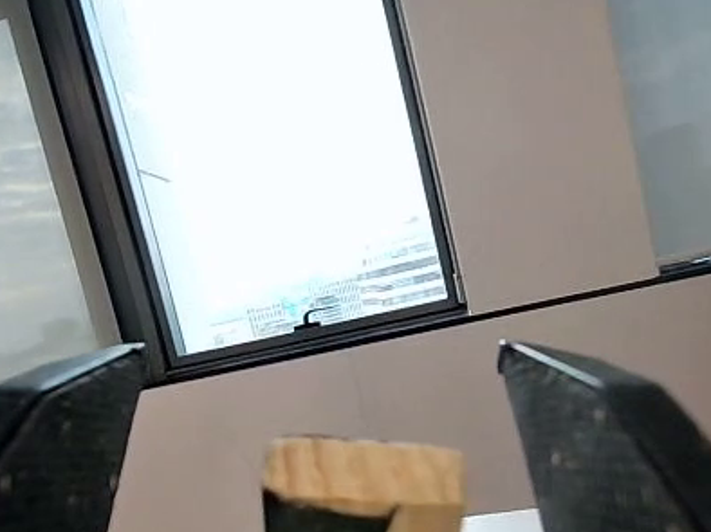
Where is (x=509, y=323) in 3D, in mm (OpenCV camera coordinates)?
(382, 145, 1362)

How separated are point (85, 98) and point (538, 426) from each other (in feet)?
5.838

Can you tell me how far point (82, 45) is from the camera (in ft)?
5.295

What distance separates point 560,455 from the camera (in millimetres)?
82

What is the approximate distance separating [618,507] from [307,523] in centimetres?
4.1

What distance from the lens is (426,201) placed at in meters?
1.512

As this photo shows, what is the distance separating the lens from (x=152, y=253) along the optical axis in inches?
63.19

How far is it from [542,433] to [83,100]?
1.783 m

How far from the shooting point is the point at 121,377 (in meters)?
0.089

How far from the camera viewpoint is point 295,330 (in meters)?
1.587

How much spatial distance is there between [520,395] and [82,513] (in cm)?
7.3

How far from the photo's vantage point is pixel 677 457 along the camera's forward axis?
0.062m

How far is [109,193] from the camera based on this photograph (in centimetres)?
159.5

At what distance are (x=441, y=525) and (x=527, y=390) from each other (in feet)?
0.100

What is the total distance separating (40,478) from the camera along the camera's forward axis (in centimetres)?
6.4

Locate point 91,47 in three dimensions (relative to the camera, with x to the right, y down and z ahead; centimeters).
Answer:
(-75.0, -61.3, 161.6)

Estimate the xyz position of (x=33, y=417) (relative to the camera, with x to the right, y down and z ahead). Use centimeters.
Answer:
(-3.9, 1.9, 6.5)
